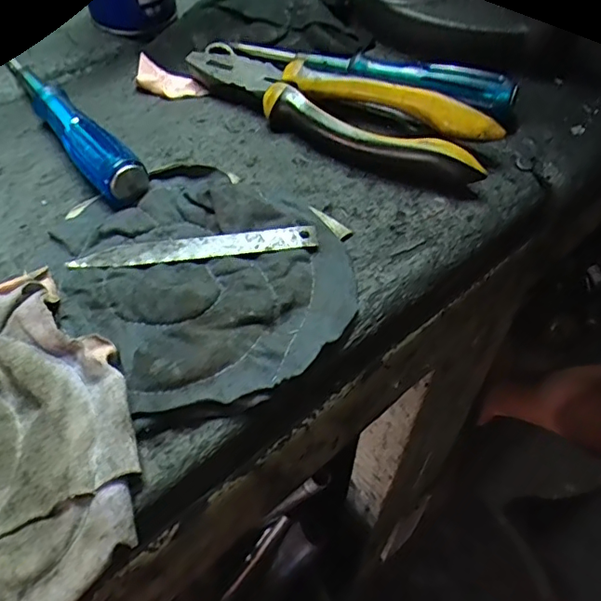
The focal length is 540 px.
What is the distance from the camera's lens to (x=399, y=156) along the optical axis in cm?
30.0

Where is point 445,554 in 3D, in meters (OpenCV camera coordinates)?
(0.269, 0.471, 1.011)

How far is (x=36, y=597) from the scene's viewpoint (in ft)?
0.611

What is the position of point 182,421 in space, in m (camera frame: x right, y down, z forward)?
(-0.048, 0.049, 0.221)

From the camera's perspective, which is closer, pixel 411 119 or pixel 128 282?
pixel 128 282

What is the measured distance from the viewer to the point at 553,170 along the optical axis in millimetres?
314

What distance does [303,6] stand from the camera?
0.387 meters

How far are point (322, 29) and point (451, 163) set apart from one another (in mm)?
151

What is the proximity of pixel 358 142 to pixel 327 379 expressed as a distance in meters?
0.138

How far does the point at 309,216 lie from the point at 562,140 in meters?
0.170

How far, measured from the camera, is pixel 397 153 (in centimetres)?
29.9

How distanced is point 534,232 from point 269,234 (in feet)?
0.545

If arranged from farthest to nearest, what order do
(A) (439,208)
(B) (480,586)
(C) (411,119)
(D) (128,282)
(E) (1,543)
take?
(B) (480,586) > (C) (411,119) > (A) (439,208) > (D) (128,282) > (E) (1,543)

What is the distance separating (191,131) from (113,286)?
12.9 cm

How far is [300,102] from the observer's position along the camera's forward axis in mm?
323

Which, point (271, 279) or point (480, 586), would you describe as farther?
point (480, 586)

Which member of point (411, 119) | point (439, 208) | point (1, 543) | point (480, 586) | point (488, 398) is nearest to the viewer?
point (1, 543)

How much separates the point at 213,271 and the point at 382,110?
0.513 feet

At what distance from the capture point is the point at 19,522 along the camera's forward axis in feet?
0.638

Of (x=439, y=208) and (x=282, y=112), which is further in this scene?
(x=282, y=112)

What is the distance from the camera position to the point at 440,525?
1.015 metres

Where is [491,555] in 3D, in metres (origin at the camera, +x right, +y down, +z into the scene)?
(0.351, 0.469, 0.999)

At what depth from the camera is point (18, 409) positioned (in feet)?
0.725
